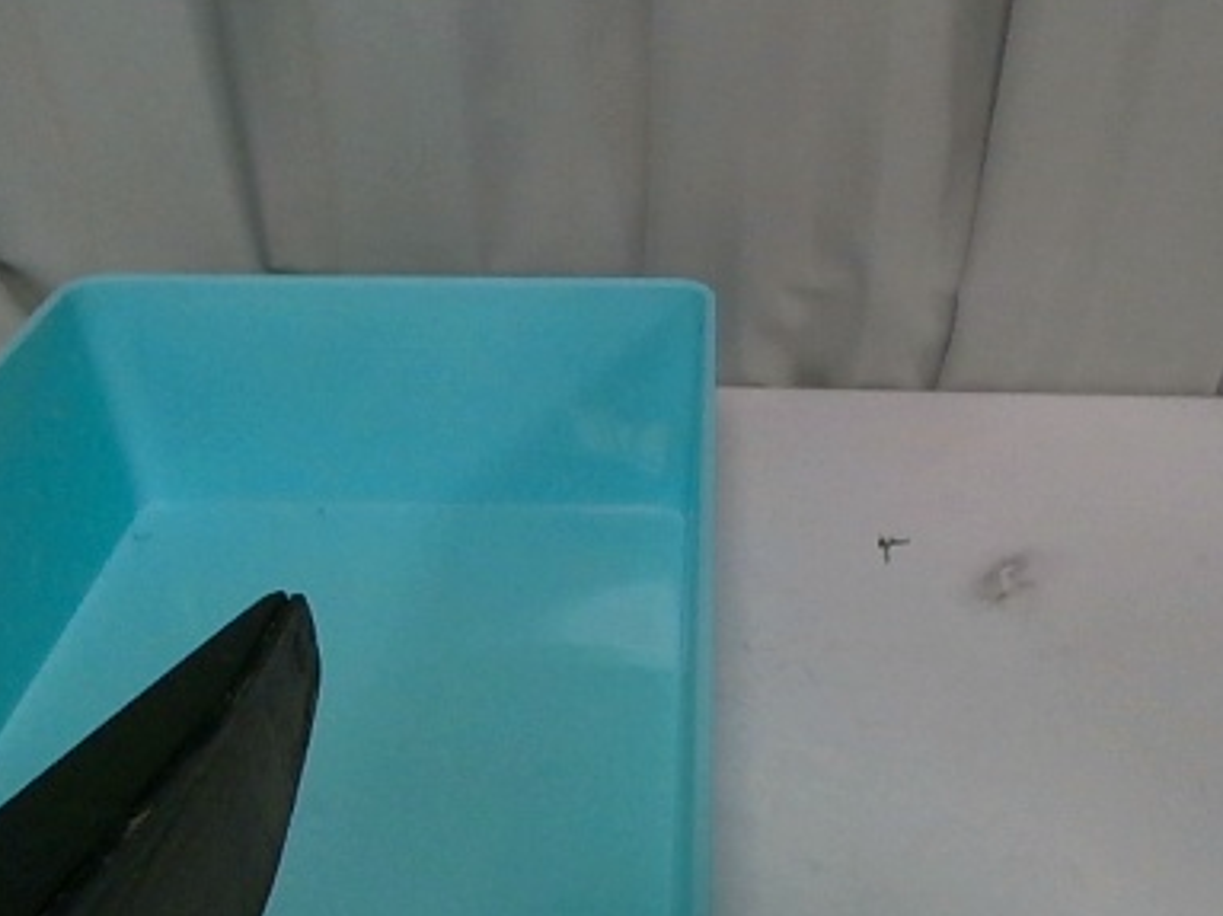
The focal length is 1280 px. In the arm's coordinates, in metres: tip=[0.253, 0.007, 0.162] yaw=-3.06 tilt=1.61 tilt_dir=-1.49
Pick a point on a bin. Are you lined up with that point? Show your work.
Bin: at (704, 512)
Going straight down, the gripper lands: below the picture
Error right in the picture ≈ -0.002 m
Error up in the picture ≈ 0.231 m
Picture right, in the arm's axes = (cos(yaw), sin(yaw)) = (cos(-3.06), sin(-3.06)) = (-0.997, -0.082)
Picture up, in the arm's axes = (-sin(yaw), cos(yaw)) = (0.082, -0.997)
Move = error right × picture right + error up × picture up = -0.002 × (-0.997, -0.082) + 0.231 × (0.082, -0.997) = (0.021, -0.230) m
Goal = tip + move = (0.253, 0.007) + (0.021, -0.230) = (0.274, -0.223) m
Distance to move = √(0.021² + (-0.230)²) = 0.231 m
Lined up (within 0.02 m)? 0.231 ≥ 0.02, so no
